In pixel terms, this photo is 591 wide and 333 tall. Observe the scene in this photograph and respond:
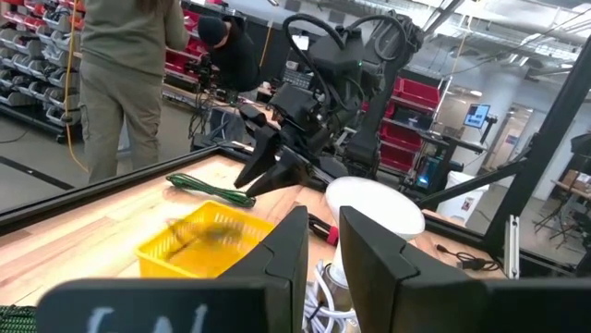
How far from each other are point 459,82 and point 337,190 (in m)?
4.574

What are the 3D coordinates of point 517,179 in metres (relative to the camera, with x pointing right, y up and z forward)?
(0.508, -0.024, 0.684)

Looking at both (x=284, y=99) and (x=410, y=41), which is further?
(x=410, y=41)

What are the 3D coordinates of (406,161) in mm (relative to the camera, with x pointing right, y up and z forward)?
(1486, 108, 4079)

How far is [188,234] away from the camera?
0.373 m

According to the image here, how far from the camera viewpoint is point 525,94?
394.3 cm

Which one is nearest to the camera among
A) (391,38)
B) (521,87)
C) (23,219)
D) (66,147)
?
(23,219)

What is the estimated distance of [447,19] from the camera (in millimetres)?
4008

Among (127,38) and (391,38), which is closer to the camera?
(391,38)

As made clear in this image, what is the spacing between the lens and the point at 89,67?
1.223m

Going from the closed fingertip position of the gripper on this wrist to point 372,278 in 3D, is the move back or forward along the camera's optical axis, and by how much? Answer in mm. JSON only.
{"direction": "back", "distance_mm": 36}

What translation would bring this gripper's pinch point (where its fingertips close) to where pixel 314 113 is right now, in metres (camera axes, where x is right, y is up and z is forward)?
(0.009, 0.084, 0.240)

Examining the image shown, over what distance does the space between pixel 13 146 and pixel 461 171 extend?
166.80 inches

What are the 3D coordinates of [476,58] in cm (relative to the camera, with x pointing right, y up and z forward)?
(242.7, 149.8, 401.7)

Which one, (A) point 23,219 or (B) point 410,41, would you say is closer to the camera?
(A) point 23,219

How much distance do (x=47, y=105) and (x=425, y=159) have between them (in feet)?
12.962

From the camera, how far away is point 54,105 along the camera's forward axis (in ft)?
8.492

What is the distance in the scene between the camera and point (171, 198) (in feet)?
1.656

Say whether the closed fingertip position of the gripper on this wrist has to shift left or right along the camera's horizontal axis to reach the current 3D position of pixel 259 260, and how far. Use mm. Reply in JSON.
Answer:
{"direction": "left", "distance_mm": 19}

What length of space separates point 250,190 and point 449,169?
3614 millimetres

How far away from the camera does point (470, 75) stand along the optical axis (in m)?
4.069

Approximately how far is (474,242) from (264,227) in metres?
0.593

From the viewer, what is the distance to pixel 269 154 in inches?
15.50

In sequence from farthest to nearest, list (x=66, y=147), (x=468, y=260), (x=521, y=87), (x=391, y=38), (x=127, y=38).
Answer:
(x=521, y=87), (x=66, y=147), (x=127, y=38), (x=468, y=260), (x=391, y=38)

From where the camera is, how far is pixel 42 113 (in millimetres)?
2694

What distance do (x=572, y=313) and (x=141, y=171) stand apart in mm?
578

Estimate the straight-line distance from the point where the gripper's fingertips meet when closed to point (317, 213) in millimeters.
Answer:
536
